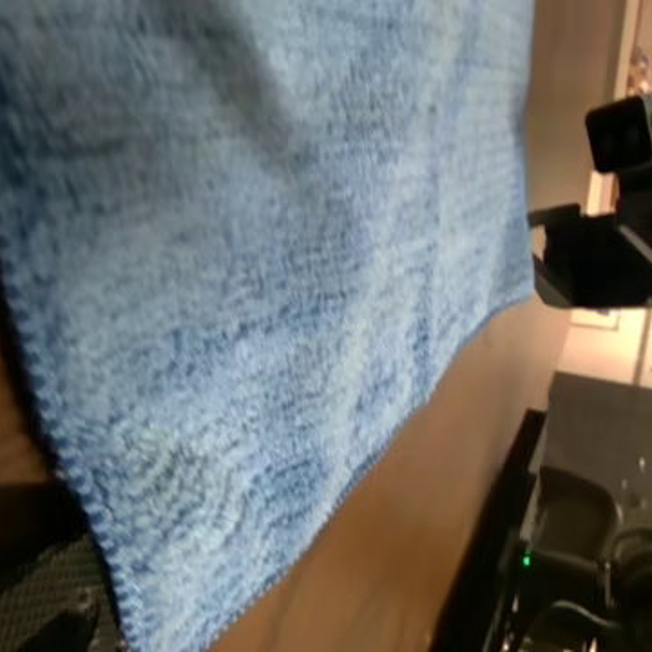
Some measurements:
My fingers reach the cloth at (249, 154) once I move 3.0 cm to the left, 5.2 cm up and 4.5 cm forward.
